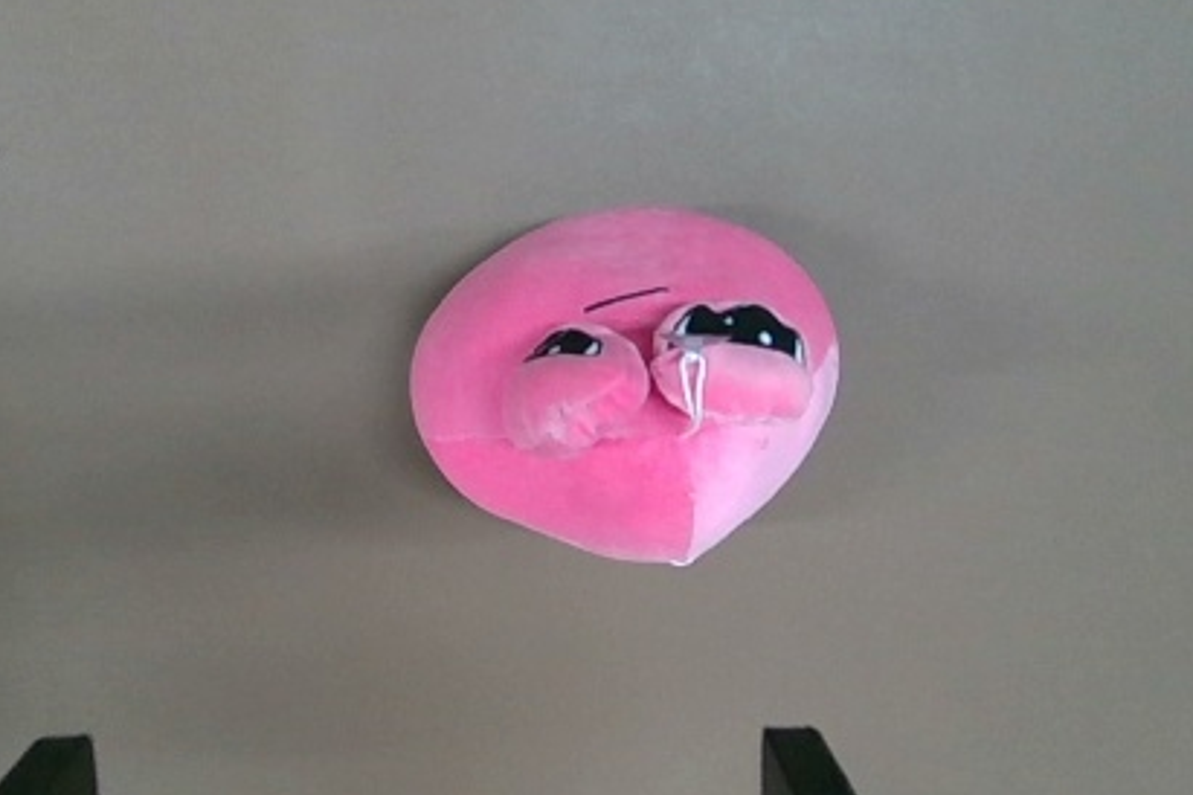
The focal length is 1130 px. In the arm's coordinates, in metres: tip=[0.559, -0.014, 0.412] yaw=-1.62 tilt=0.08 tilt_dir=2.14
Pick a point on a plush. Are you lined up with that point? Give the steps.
Plush: pixel (625, 378)
Going straight down, the gripper lands at: (511, 399)
Error right in the image ≈ 0.040 m
Error up in the image ≈ 0.010 m
Image right, in the arm's axes = (cos(yaw), sin(yaw)) = (cos(-1.62), sin(-1.62)) = (-0.049, -0.999)
Image up, in the arm's axes = (-sin(yaw), cos(yaw)) = (0.999, -0.049)
Move = error right · image right + error up · image up = 0.040 · (-0.049, -0.999) + 0.010 · (0.999, -0.049) = (0.008, -0.040) m
New position = tip + move = (0.559, -0.014) + (0.008, -0.040) = (0.567, -0.054) m
Length of the move = √(0.008² + (-0.040)²) = 0.041 m
Lined up (within 0.02 m)? 0.041 ≥ 0.02, so no
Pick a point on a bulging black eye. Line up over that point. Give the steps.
Bulging black eye: pixel (567, 346)
Going straight down, the gripper lands at: (511, 399)
Error right in the image ≈ 0.020 m
Error up in the image ≈ 0.019 m
Image right, in the arm's axes = (cos(yaw), sin(yaw)) = (cos(-1.62), sin(-1.62)) = (-0.049, -0.999)
Image up, in the arm's axes = (-sin(yaw), cos(yaw)) = (0.999, -0.049)
Move = error right · image right + error up · image up = 0.020 · (-0.049, -0.999) + 0.019 · (0.999, -0.049) = (0.018, -0.021) m
New position = tip + move = (0.559, -0.014) + (0.018, -0.021) = (0.577, -0.035) m
Length of the move = √(0.018² + (-0.021)²) = 0.028 m
Lined up already (within 0.02 m)? 0.028 ≥ 0.02, so no
